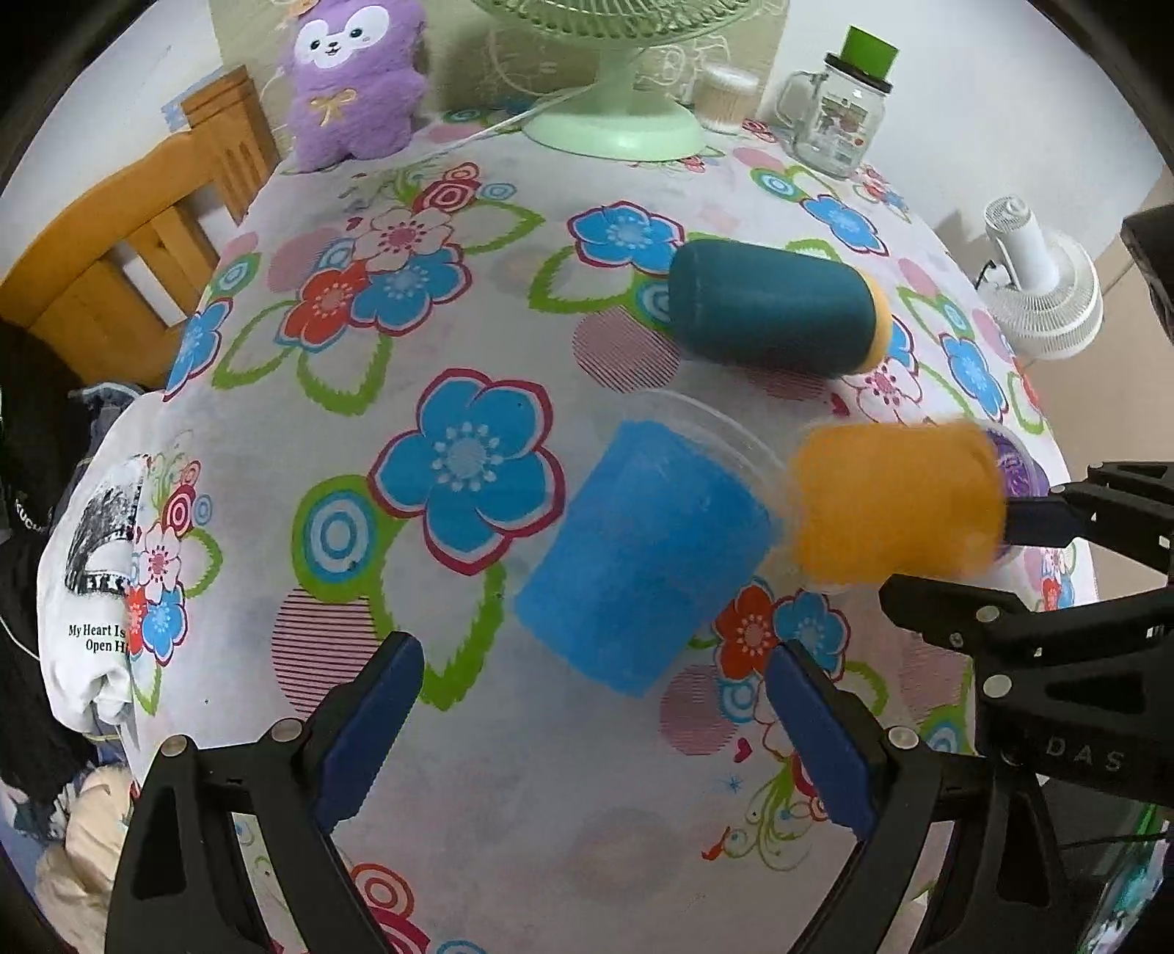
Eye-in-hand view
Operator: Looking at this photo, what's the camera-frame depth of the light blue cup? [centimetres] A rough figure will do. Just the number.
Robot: 12
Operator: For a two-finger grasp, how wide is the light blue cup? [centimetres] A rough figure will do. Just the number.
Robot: 6
